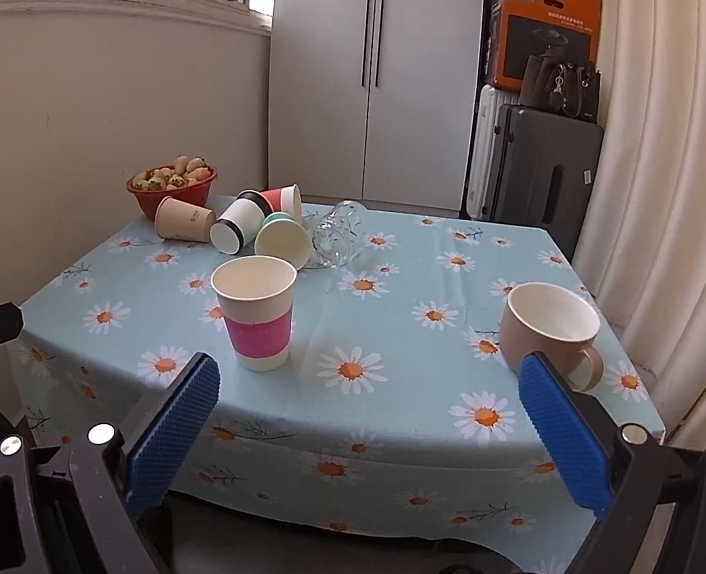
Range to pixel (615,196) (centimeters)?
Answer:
Its depth is about 103.4 centimeters.
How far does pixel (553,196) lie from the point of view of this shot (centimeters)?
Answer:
It's 119.3 centimeters away.
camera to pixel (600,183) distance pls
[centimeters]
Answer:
It's about 107.7 centimeters away.
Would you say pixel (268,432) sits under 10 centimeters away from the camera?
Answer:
no
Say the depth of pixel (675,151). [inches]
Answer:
Roughly 27.0 inches.
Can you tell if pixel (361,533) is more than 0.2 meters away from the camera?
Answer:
yes
